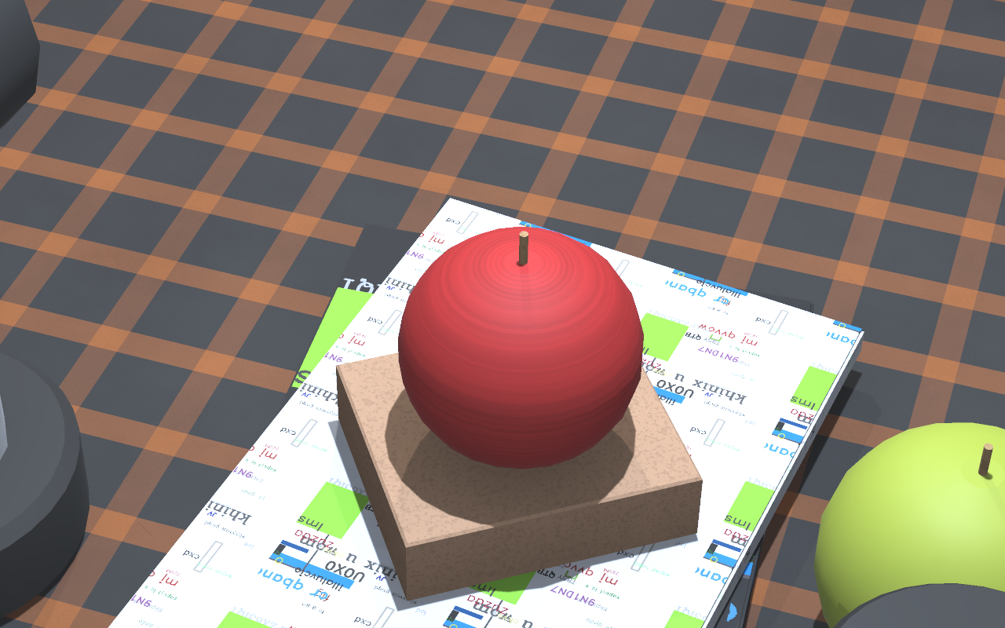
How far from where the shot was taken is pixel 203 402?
738 millimetres

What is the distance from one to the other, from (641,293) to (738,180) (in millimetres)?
99

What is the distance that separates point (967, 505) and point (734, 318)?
0.505ft

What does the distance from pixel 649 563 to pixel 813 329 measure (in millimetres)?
119

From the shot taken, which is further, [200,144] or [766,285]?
[200,144]

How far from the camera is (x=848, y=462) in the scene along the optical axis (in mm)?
721

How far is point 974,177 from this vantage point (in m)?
0.833

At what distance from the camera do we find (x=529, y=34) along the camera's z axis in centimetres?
89.7

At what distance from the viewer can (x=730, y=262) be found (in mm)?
794

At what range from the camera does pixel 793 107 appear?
2.832 feet

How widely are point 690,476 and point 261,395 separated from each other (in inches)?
6.40

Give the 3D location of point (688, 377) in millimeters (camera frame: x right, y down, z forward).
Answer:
(60, 21, 720)

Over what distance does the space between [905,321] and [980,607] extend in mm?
275

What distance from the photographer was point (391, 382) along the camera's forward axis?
680mm

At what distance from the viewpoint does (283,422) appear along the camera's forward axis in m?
0.702

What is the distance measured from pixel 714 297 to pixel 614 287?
0.126m

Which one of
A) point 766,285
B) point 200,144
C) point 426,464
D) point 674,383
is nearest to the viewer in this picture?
point 426,464

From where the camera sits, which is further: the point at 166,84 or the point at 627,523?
the point at 166,84

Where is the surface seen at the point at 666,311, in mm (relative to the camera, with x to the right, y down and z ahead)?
(55, -1, 744)

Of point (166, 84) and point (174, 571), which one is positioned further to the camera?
point (166, 84)

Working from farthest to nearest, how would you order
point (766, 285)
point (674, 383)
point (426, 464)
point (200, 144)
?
point (200, 144) → point (766, 285) → point (674, 383) → point (426, 464)

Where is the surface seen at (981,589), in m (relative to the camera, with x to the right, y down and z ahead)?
(0.110, 0.063, 0.511)

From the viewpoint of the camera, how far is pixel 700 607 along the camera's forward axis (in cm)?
64.8
